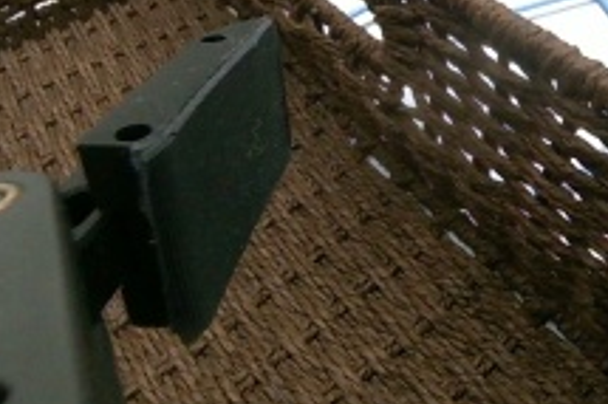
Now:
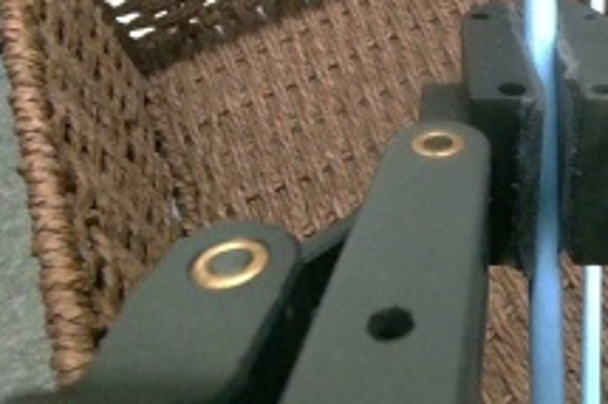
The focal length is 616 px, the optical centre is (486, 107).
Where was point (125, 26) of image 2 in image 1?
out of view
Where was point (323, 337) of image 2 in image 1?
on the gripper
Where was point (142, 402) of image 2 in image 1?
on the gripper
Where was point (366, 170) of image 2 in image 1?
out of view
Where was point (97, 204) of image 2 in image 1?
out of view
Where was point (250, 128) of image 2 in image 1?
out of view
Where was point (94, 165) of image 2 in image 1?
out of view
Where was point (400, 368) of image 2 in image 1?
on the gripper
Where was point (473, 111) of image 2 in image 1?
on the gripper
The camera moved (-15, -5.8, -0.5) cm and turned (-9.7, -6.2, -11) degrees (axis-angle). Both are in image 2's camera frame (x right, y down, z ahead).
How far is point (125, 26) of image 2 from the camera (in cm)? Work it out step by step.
In image 1: out of view, so can't triangulate
Estimated depth ≈ 29.2 cm
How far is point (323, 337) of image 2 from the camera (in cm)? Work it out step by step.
In image 1: it moves with the camera, so can't triangulate
Estimated depth ≈ 5.2 cm
